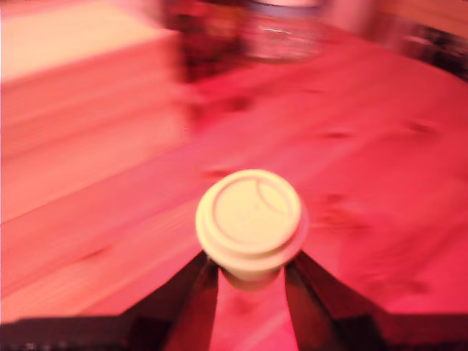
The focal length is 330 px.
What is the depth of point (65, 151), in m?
0.323
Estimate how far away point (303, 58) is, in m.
0.565
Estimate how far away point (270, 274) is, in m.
0.104
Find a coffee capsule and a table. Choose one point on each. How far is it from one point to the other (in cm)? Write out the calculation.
Coffee capsule: at (251, 216), depth ≈ 10.4 cm
Table: at (379, 160), depth ≈ 38.8 cm
Gap across the image ≈ 16.7 cm
Depth gap = 38.8 - 10.4 = 28.4 cm
Straight-line distance = √(gap across the image² + depth gap²) = √(16.7² + 28.4²) = 32.9 cm
